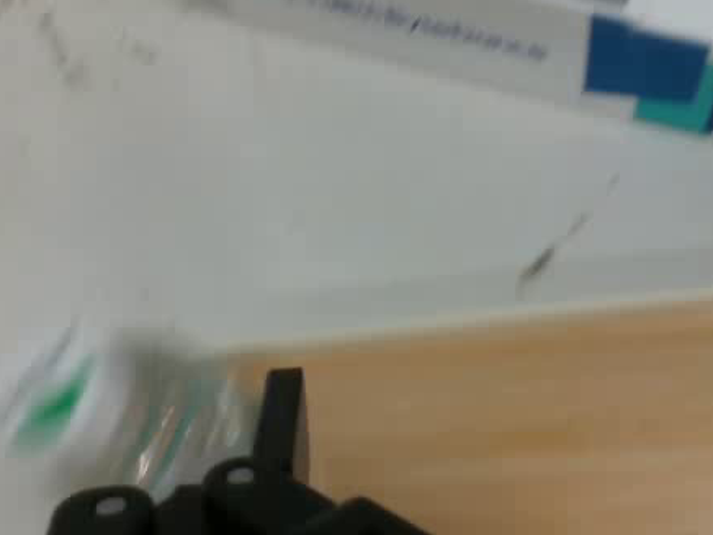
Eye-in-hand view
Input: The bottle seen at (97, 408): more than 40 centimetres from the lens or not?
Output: No
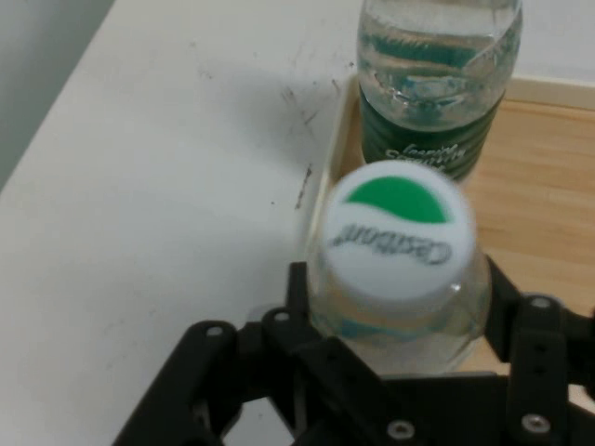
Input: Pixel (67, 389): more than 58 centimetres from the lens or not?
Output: No
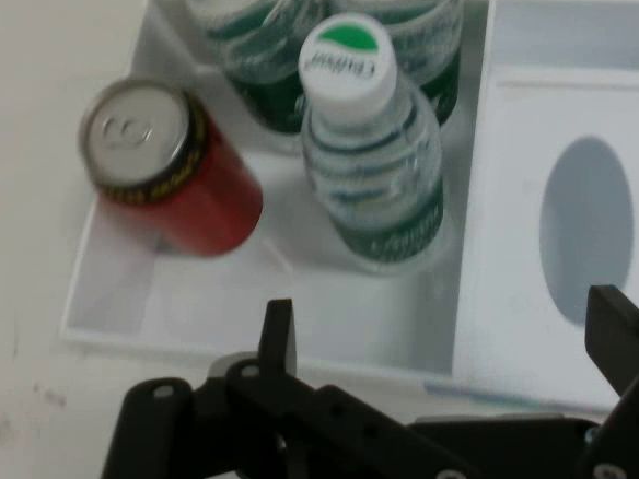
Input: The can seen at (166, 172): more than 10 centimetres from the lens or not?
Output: Yes
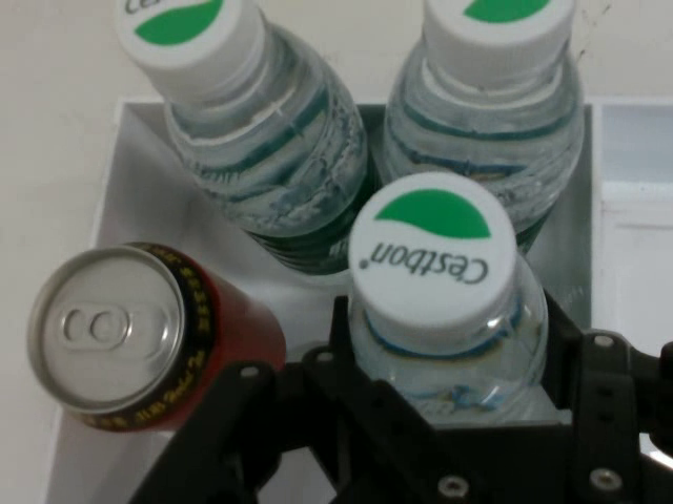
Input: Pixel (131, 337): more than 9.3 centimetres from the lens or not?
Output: Yes
